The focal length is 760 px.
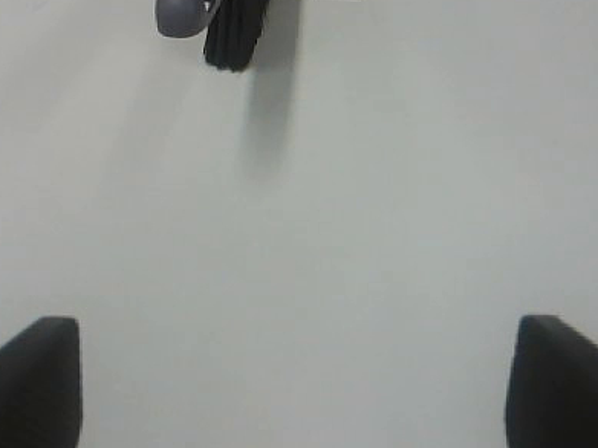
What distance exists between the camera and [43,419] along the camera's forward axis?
0.339ft

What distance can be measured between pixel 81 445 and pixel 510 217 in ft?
0.91

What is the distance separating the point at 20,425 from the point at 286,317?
13.09 inches

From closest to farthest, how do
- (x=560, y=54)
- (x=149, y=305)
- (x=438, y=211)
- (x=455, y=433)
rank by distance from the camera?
(x=455, y=433) < (x=149, y=305) < (x=438, y=211) < (x=560, y=54)

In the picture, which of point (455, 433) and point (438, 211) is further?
point (438, 211)

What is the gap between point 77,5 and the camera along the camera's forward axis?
0.62 m

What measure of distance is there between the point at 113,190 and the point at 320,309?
0.514 feet

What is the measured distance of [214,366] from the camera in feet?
1.33

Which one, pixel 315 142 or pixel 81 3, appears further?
pixel 81 3

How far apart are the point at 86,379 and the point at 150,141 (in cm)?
17.6

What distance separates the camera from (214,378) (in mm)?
402

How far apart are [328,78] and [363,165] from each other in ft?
0.30

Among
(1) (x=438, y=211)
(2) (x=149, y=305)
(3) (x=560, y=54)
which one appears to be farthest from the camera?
(3) (x=560, y=54)

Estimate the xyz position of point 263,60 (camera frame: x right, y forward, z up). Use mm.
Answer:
(-27, 572, 124)

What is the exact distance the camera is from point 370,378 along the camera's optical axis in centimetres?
40.4

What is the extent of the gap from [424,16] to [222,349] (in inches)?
13.39

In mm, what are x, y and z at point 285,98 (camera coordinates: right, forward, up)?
(-10, 544, 90)

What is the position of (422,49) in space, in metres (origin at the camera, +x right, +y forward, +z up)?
(0.096, 0.583, 0.135)

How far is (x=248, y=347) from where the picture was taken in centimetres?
41.4

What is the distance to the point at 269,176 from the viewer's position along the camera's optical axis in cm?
49.5

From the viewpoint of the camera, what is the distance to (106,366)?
40.7 centimetres

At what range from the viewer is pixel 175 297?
1.423 feet

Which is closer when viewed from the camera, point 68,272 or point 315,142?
point 68,272
